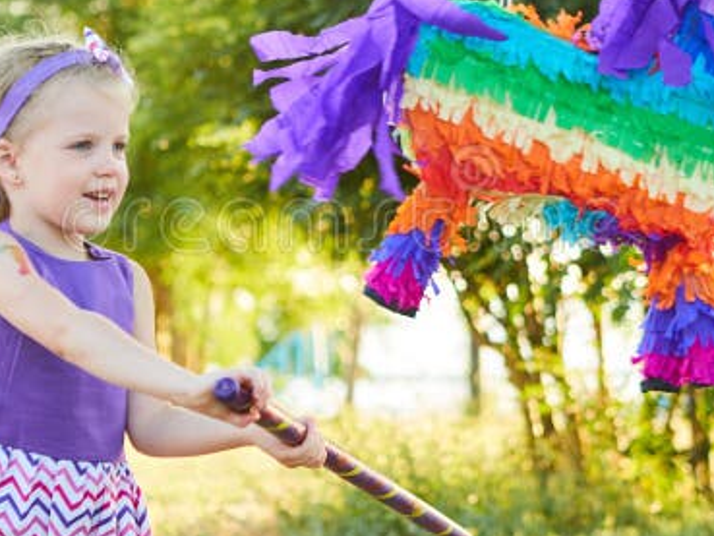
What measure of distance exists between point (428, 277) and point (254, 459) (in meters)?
7.41

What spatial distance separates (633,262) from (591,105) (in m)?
0.64

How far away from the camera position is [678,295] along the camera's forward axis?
2121 millimetres

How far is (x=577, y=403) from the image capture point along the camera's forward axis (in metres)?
6.24

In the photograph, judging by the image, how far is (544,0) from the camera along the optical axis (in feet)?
18.5

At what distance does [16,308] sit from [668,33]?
2.78 feet

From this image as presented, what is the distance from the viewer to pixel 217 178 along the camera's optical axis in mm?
7130

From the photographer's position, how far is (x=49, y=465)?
2109 mm

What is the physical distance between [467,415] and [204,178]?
1.66 meters

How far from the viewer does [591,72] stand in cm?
201

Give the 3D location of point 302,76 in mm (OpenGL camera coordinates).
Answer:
(-69, 242, -2099)

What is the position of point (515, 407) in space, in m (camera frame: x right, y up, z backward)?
(0.63, -0.56, -6.68)

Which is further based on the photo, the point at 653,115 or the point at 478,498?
the point at 478,498

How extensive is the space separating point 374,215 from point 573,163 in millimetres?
3755

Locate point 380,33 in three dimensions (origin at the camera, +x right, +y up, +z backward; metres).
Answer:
(0.03, 0.28, -1.99)

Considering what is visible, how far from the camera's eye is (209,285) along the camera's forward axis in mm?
12218

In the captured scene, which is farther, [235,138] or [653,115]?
[235,138]

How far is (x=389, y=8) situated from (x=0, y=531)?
80 cm

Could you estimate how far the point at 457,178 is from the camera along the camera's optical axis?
6.73 feet

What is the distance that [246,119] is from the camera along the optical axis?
610 centimetres
